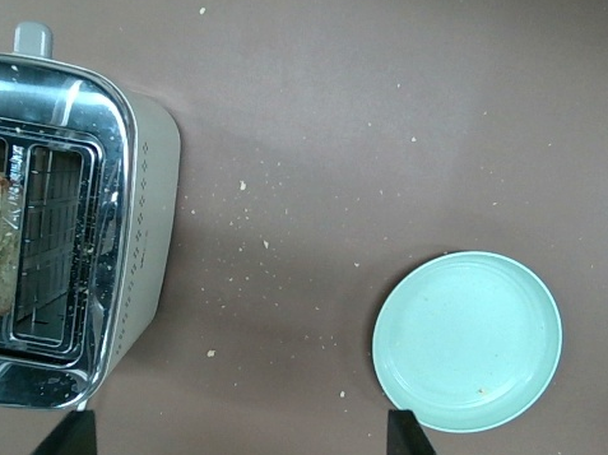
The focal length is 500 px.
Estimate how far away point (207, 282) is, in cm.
52.7
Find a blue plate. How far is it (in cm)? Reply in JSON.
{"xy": [467, 339], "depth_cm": 53.0}
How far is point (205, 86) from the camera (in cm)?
49.9
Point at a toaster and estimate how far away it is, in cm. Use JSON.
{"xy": [84, 148], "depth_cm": 32.8}
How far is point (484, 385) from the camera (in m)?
0.537
